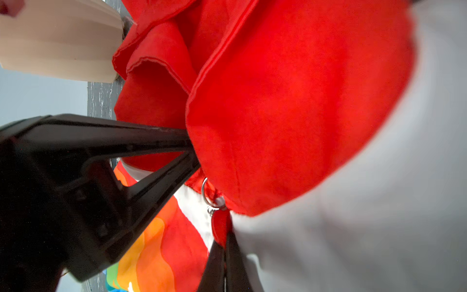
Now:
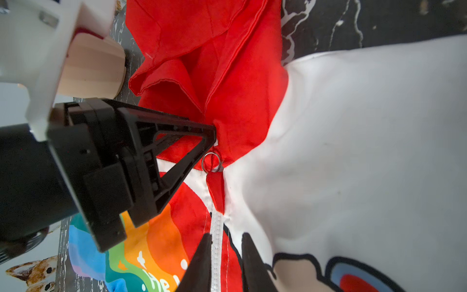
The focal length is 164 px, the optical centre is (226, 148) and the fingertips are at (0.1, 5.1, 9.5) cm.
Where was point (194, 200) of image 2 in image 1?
[190, 233]
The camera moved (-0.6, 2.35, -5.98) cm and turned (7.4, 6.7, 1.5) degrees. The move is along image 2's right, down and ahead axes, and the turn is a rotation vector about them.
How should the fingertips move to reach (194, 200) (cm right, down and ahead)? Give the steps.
Same point in image 1: (190, 233)
Lens distortion: small
Corrected for the turn = (190, 233) rotated by (-7.4, -6.7, -1.5) degrees = (168, 267)
Shift in y = 267 − 200 = 67 px
Pixels from centre = 267 − 148 = 119 px
Depth = (focal length × move down − pixels from centre × move ahead) ÷ shift = (164 × 2.35 − 119 × (-5.98)) ÷ 67 = (385.4 − (-711.62)) ÷ 67 = 1097.02 ÷ 67 = 16.4 cm
Right of the camera ≈ -3.2 cm
Down from the camera ≈ 4.9 cm
From the fingertips = (right, down, depth) − fingertips = (-3.2, 4.9, 16.4) − (0.1, 5.1, 9.5) = (-3.3, -0.2, 6.9) cm
Would the fingertips close on that exact spot? no
